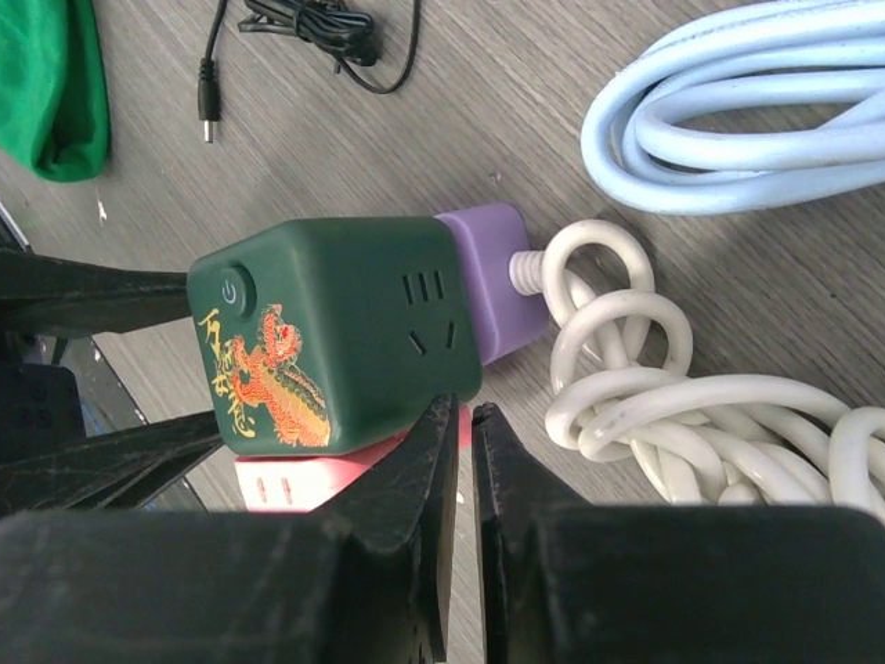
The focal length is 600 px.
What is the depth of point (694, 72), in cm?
14.8
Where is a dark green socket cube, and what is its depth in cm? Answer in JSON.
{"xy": [329, 307], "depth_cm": 13.8}
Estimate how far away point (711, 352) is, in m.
0.18
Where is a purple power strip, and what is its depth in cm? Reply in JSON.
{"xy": [488, 228], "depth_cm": 18.5}
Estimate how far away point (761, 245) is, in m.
0.16
